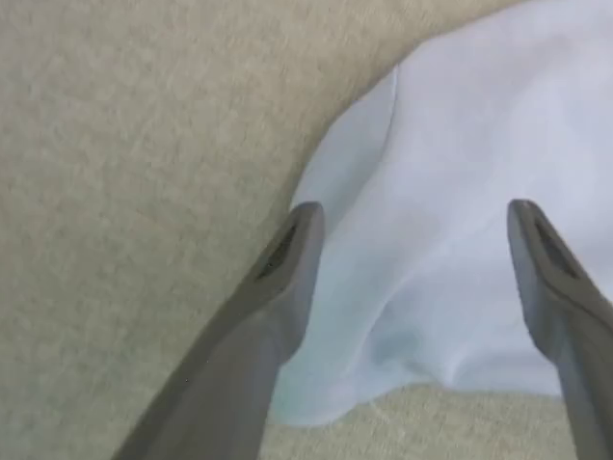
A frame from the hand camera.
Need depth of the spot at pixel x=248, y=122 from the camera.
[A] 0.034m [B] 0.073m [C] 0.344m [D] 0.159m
D
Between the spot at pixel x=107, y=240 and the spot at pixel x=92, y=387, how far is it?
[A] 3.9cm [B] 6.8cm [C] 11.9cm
A
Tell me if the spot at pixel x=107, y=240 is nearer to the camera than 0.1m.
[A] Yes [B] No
B
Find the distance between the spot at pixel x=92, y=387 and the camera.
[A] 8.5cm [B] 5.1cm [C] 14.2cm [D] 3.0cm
C
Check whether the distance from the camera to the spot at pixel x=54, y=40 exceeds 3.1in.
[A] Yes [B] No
A
